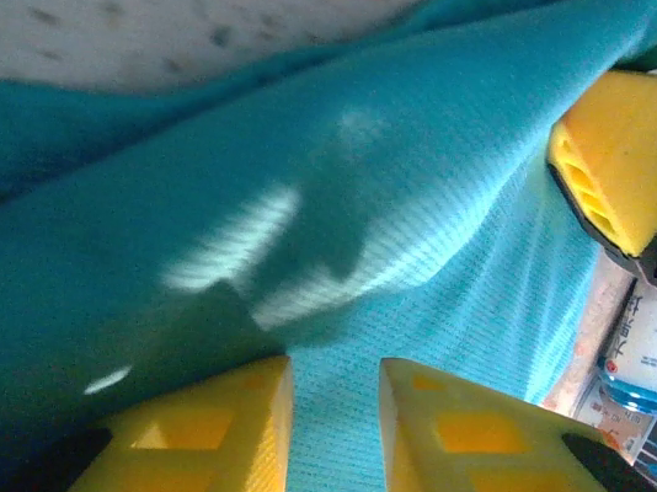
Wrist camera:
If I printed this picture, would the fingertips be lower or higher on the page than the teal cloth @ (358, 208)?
The fingertips are lower in the picture.
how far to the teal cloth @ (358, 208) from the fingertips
It measures 3.8 centimeters.
